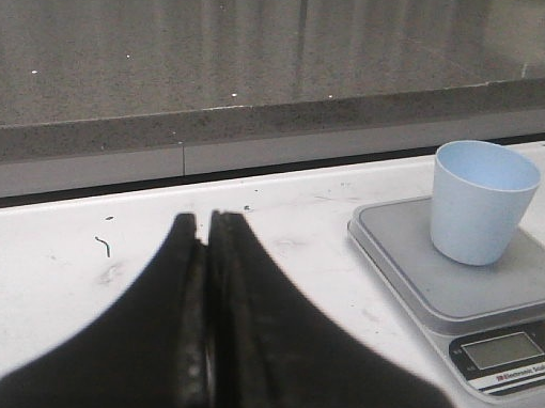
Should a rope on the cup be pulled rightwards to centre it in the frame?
no

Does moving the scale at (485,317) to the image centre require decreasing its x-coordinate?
yes

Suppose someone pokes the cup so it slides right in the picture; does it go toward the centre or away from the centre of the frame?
away from the centre

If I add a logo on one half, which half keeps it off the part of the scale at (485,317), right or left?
left

